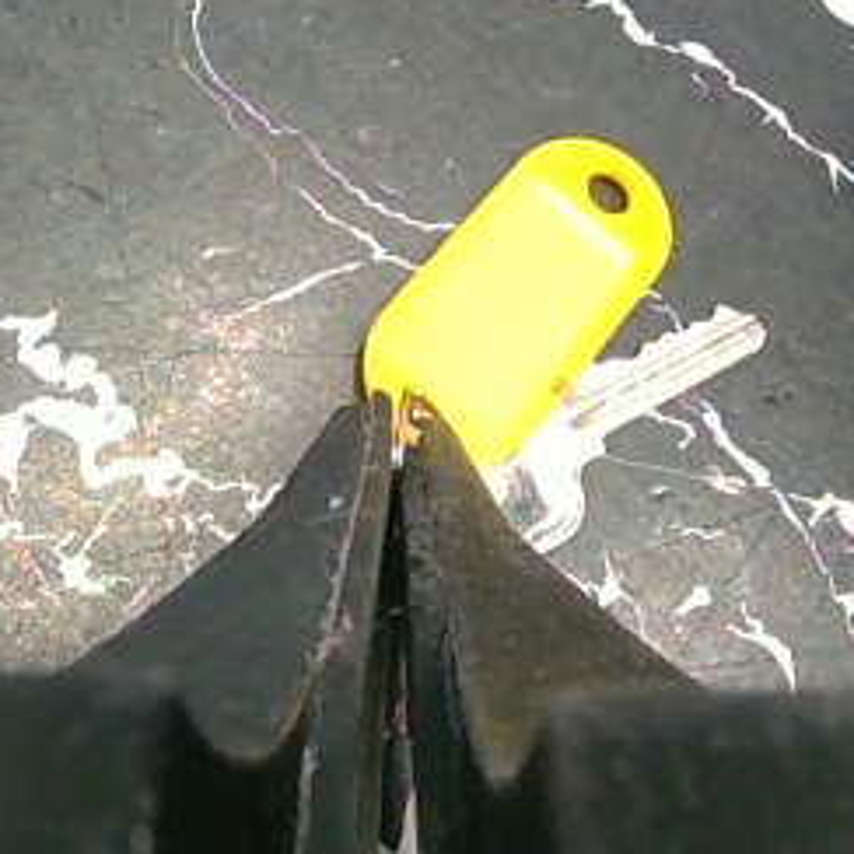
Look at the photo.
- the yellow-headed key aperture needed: 2.2 centimetres.
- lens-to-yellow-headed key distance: 16.0 centimetres.
